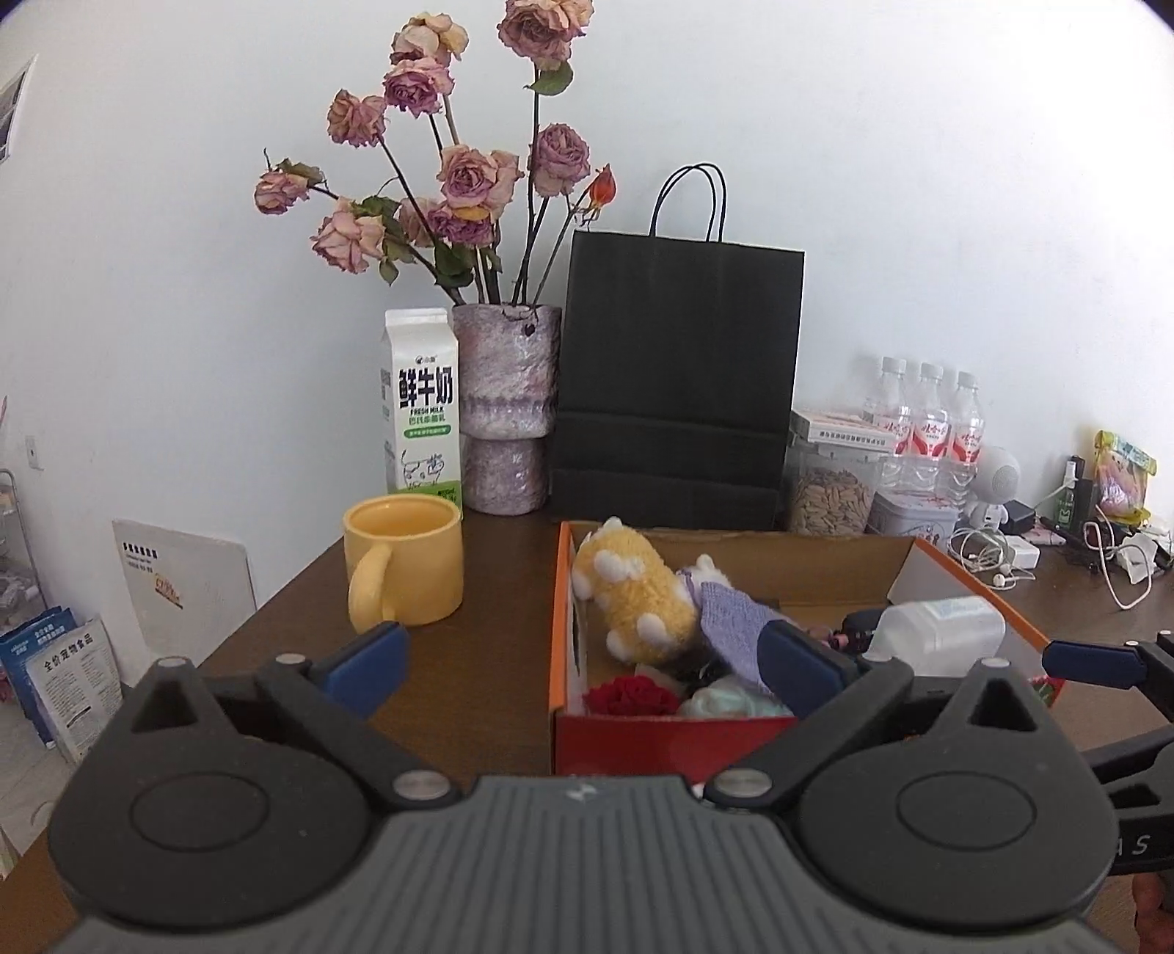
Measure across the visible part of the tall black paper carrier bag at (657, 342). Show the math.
Real size ≈ 25.1 cm
Edges: (562, 332), (795, 358)
Size in the image = √((795 − 562)² + (358 − 332)²) = 234 px
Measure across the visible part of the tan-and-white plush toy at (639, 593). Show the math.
Real size ≈ 9.5 cm
Edges: (576, 554), (698, 629)
Size in the image = √((698 − 576)² + (629 − 554)²) = 143 px
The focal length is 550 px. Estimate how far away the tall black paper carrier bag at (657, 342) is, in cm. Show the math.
Depth = focal length × real size ÷ size in the image = 550 × 25.1 ÷ 234 = 59.0 cm
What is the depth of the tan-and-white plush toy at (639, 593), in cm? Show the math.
Depth = focal length × real size ÷ size in the image = 550 × 9.5 ÷ 143 = 36.5 cm
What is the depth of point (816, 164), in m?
0.57
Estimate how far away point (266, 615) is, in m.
0.39
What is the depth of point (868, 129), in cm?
54.3
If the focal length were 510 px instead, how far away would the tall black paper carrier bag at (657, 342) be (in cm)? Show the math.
Depth = focal length × real size ÷ size in the image = 510 × 25.1 ÷ 234 = 54.7 cm
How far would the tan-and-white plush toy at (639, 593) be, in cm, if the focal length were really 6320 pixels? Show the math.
Depth = focal length × real size ÷ size in the image = 6320 × 9.5 ÷ 143 = 419.9 cm
